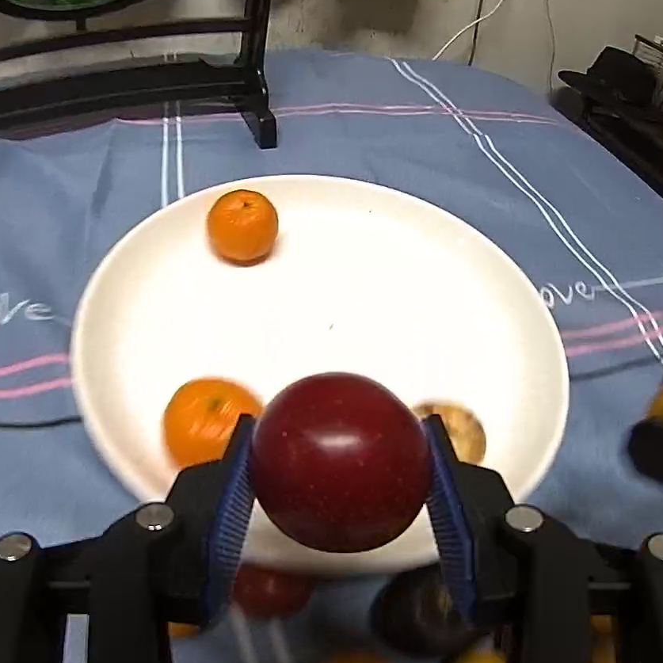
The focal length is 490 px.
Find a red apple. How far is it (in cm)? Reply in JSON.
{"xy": [342, 460], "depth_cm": 8.7}
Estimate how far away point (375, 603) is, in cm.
17.2
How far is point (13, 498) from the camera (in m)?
0.173
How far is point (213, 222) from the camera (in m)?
0.284
